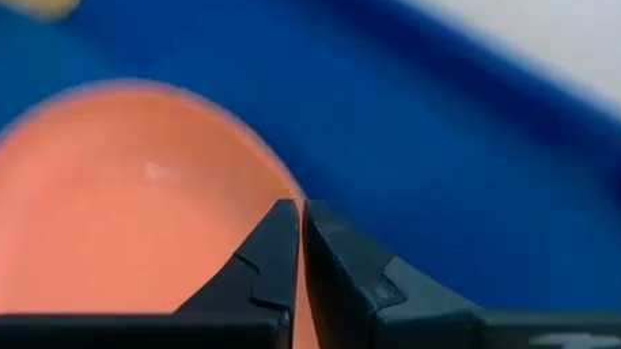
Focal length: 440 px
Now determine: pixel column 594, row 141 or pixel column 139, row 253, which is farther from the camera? pixel column 139, row 253
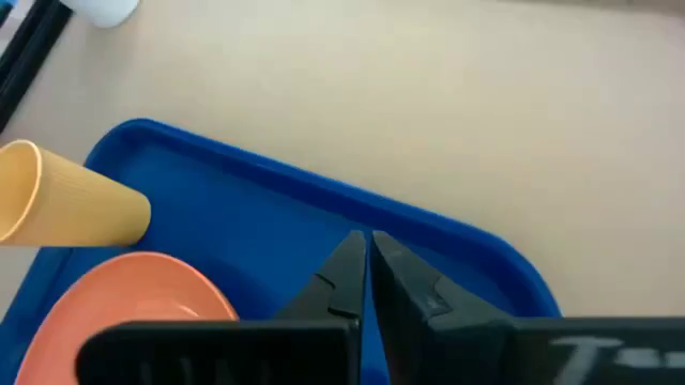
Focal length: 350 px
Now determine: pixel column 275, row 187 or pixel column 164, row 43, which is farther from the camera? pixel column 164, row 43
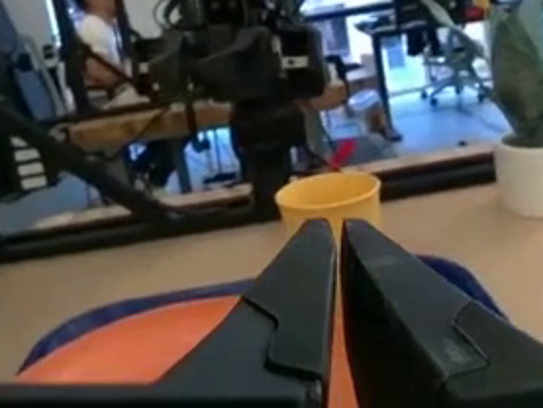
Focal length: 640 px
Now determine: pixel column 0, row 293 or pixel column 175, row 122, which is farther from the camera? pixel column 175, row 122
